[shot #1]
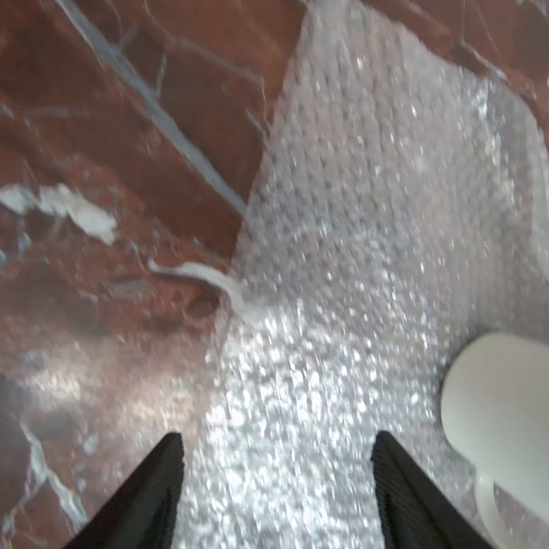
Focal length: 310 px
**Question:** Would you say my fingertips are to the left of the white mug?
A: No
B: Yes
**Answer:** B: Yes

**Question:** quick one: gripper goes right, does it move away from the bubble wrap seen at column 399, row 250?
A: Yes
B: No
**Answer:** B: No

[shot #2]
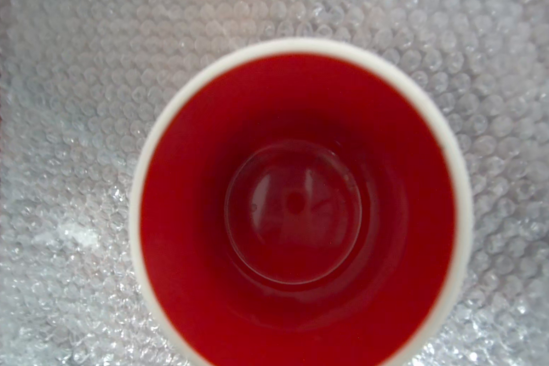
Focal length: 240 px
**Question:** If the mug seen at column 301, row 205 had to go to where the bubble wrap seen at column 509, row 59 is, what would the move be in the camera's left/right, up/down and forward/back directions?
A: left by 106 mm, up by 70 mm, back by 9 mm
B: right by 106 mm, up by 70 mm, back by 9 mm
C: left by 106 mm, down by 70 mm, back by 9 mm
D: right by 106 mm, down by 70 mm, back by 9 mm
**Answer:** B: right by 106 mm, up by 70 mm, back by 9 mm

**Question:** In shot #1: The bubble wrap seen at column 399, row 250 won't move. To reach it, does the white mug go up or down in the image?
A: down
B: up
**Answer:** B: up

